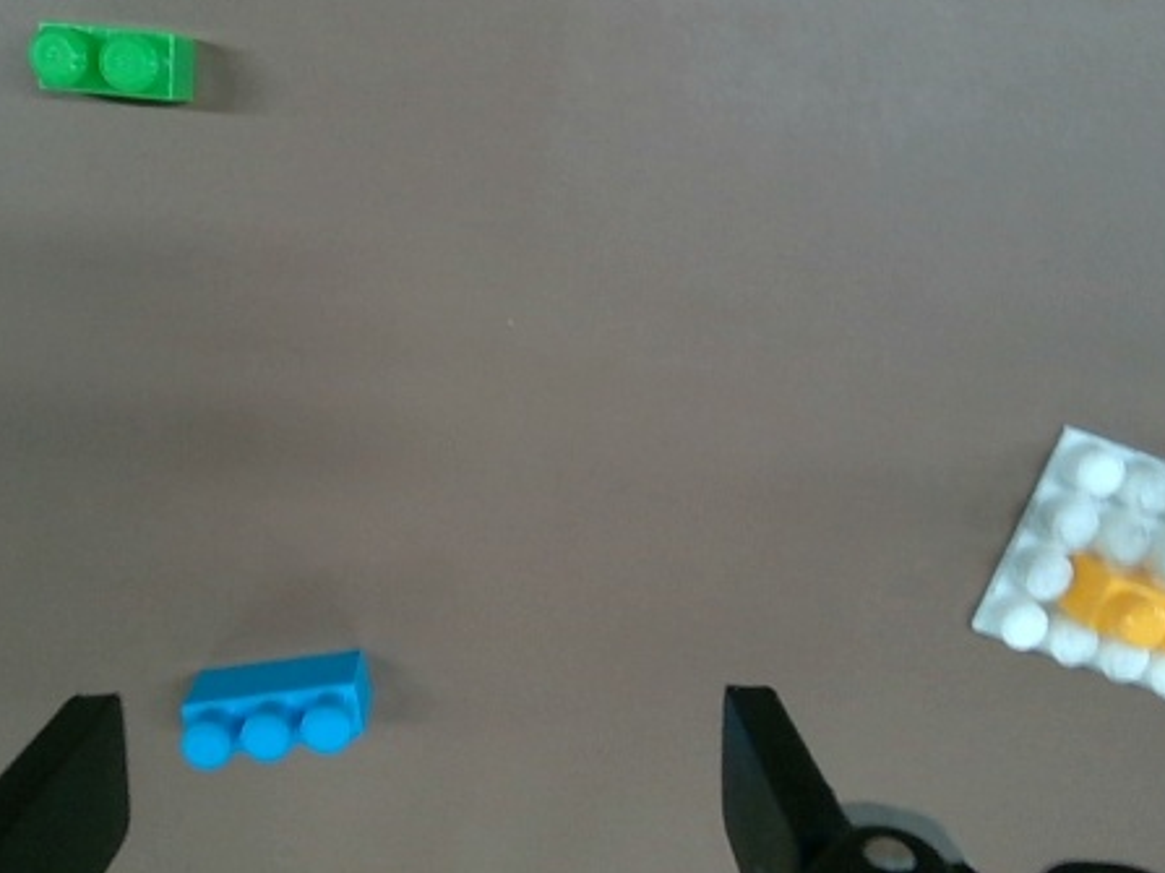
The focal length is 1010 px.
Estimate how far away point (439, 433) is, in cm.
55.2
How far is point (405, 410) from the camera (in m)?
0.55
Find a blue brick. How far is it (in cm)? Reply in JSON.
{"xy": [272, 710], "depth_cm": 53.5}
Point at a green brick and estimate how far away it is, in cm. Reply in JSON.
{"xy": [115, 63], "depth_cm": 45.7}
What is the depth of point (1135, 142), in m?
0.53
